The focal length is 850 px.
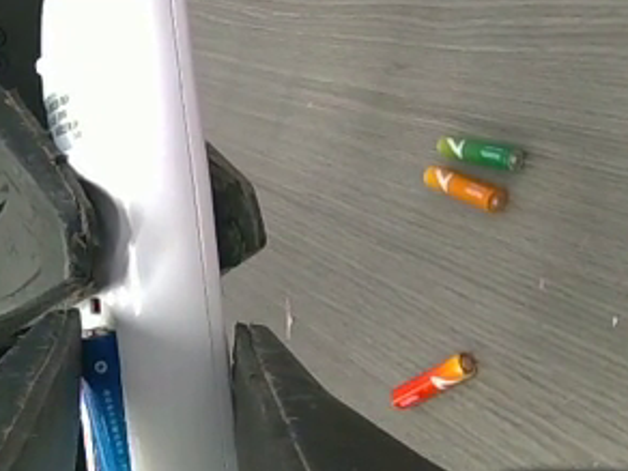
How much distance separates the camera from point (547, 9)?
36.2 cm

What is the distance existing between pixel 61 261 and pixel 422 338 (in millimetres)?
267

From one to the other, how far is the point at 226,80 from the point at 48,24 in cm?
42.7

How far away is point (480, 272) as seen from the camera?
1.196 feet

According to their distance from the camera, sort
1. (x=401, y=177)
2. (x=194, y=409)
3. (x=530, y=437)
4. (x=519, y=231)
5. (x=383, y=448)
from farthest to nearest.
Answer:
1. (x=401, y=177)
2. (x=519, y=231)
3. (x=530, y=437)
4. (x=194, y=409)
5. (x=383, y=448)

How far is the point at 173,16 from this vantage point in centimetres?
14.3

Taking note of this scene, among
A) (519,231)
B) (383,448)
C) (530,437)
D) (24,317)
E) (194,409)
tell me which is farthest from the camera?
(519,231)

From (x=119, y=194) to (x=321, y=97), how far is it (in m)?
0.350

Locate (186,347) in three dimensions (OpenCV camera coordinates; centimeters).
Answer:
(-2.2, 1.9, 14.0)

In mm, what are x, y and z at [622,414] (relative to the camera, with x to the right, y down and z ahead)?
(102, 60, 303)

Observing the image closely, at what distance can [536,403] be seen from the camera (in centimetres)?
33.0

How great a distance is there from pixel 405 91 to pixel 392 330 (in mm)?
117

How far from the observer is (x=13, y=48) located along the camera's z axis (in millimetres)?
217

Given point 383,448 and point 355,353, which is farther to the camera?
point 355,353

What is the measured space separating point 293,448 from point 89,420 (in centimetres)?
7.5

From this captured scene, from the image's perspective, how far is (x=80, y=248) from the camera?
134mm

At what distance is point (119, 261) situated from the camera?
0.465 feet

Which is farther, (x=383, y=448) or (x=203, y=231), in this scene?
(x=203, y=231)

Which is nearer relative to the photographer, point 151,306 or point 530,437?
point 151,306

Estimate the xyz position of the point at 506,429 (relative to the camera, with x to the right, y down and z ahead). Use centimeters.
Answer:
(7.2, 7.4, 33.9)

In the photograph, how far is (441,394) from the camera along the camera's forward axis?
36.8 centimetres

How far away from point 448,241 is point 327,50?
6.20 inches

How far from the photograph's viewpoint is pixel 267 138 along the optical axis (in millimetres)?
524
